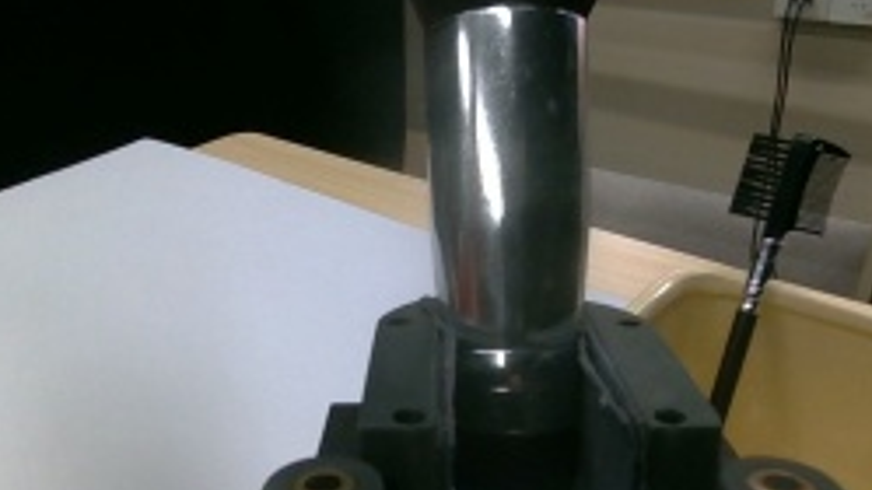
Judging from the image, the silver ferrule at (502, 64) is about 0.05m long.
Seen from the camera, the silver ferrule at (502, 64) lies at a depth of 0.08m.
